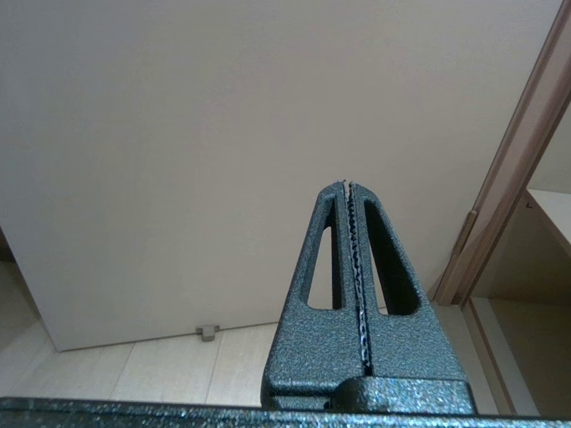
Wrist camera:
What is the depth value of pixel column 521, row 360?
a. 49.0 cm b. 82.6 cm
b
Compute the depth of pixel column 405, row 205 in camera coordinates.
a. 53.2 cm b. 114.6 cm c. 78.0 cm d. 168.3 cm
c
Depth difference? pixel column 35, row 216 vs. pixel column 234, row 22.
a. 13.3 cm b. 9.2 cm
a
How far away from the viewer does pixel column 202, row 361 sit?
a. 12.7 cm b. 45.2 cm c. 85.1 cm d. 23.9 cm
c
Estimate the camera's range to pixel column 125, row 194.
a. 66.4 cm b. 131.9 cm c. 33.5 cm
a
